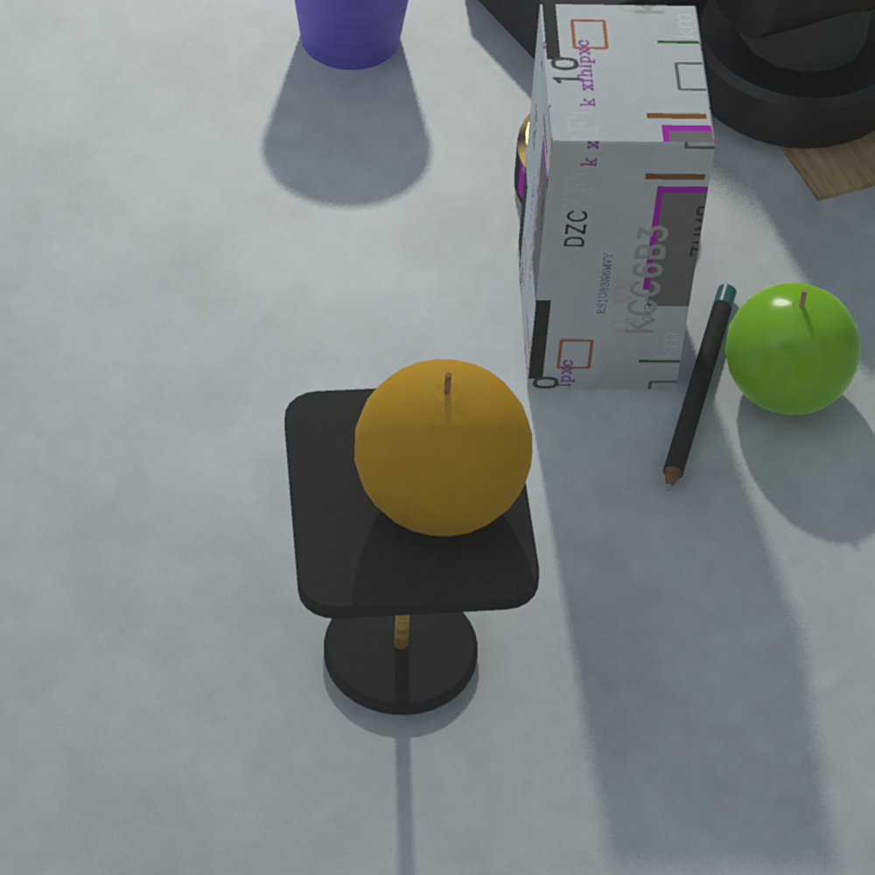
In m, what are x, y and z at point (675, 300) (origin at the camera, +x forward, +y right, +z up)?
(1.236, 0.109, 0.063)

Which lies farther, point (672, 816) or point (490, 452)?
point (672, 816)

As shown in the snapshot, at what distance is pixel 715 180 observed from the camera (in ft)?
4.525

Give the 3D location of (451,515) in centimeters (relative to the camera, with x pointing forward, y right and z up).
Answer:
(104.0, 0.5, -3.0)

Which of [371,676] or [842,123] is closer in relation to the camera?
[371,676]

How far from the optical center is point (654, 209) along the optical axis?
119.2 cm

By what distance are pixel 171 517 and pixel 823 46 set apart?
1.382ft

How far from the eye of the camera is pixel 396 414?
103.7 cm

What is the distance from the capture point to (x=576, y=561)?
1.212 m

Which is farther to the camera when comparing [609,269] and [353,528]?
[609,269]

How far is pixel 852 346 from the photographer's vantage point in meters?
1.246

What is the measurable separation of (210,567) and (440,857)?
180 millimetres

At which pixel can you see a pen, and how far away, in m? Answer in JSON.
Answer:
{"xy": [698, 384], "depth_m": 1.273}

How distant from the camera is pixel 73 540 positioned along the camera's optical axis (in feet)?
3.961

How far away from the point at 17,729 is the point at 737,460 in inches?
14.01

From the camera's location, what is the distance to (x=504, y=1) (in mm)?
1433

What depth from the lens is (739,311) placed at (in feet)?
4.130

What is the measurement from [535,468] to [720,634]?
12.3cm
